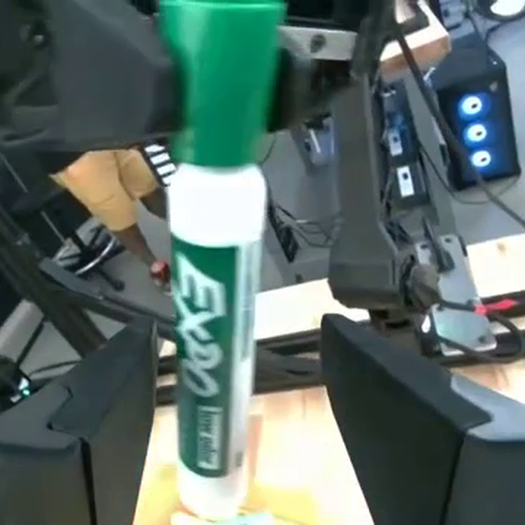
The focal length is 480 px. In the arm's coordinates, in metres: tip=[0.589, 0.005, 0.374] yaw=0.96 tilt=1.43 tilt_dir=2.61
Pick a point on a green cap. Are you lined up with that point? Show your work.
Green cap: pixel (226, 88)
Going straight down, the gripper lands at: (247, 339)
Error right in the image: about 0.020 m, after correcting for the viewing angle (in raw pixels, the point is left of the landing spot)
Error up in the image: about -0.015 m, after correcting for the viewing angle (in raw pixels, the point is above the landing spot)
Image right, in the arm's axes = (cos(yaw), sin(yaw)) = (cos(0.96), sin(0.96)) = (0.574, 0.819)
Image up, in the arm's axes = (-sin(yaw), cos(yaw)) = (-0.819, 0.574)
Move = error right * image right + error up * image up = 0.020 * (0.574, 0.819) + (-0.015) * (-0.819, 0.574) = (0.024, 0.008) m
Target = tip + move = (0.589, 0.005) + (0.024, 0.008) = (0.613, 0.013) m
Distance to move = sqrt(0.024^2 + 0.008^2) = 0.025 m
Lined up (within 0.02 m)? 0.025 >= 0.02, so no
